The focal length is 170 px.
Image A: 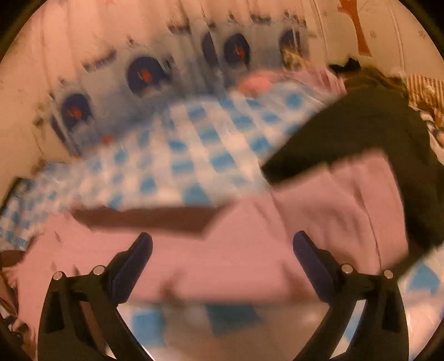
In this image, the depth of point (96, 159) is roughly 535 mm.
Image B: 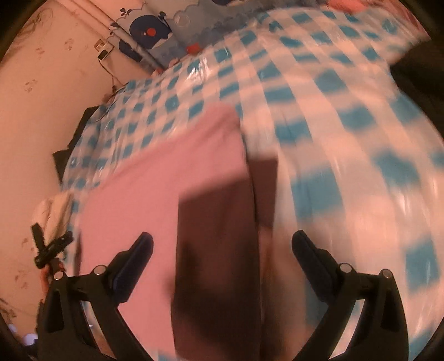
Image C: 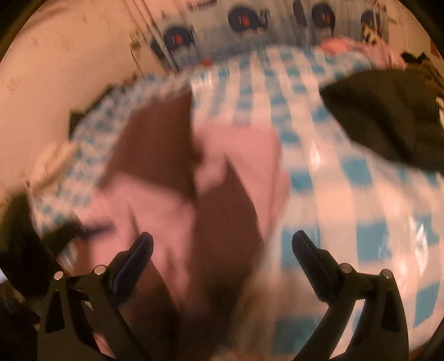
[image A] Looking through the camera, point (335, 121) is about 178 mm away.
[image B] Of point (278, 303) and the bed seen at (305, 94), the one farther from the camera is the bed seen at (305, 94).
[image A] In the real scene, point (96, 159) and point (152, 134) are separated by 271 mm, point to point.
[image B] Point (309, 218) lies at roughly 162 mm from the camera.
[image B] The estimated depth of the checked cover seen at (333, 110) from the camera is 203 mm.
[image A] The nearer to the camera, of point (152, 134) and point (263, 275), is point (263, 275).
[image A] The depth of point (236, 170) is 352 mm.
